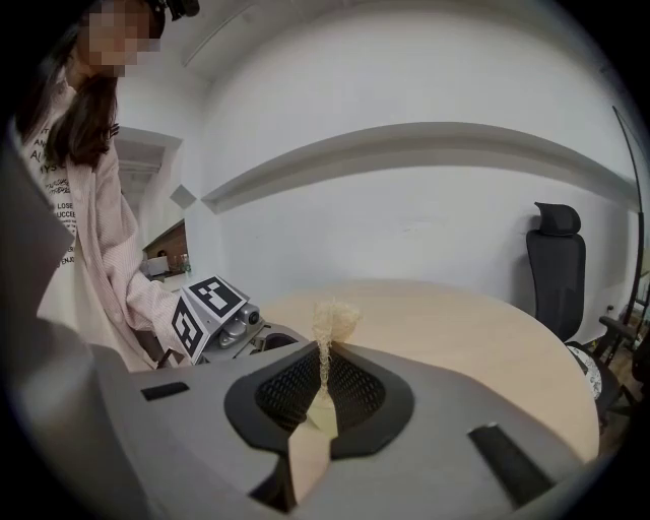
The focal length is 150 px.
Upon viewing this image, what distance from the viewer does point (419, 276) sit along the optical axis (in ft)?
2.43

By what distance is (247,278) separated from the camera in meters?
1.20

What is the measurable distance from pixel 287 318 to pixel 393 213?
0.69 metres

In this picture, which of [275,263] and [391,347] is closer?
[391,347]

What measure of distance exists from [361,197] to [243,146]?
874mm

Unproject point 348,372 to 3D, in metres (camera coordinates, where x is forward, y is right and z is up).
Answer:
(0.077, 0.013, -0.063)

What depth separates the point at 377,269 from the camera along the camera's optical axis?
2.665ft

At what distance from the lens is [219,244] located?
126.7 centimetres

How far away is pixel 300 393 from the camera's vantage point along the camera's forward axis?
0.242 feet

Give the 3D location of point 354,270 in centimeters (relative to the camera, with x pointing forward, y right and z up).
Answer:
(85.5, 16.2, -4.4)

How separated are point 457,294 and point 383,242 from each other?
16.76 inches

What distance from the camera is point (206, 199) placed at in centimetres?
113.8

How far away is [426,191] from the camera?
25.40 inches

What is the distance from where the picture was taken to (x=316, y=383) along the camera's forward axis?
9.2cm

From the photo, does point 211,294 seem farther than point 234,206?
No

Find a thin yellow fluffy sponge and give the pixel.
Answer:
(333, 320)

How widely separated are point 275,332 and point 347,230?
0.71 metres

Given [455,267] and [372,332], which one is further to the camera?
[455,267]
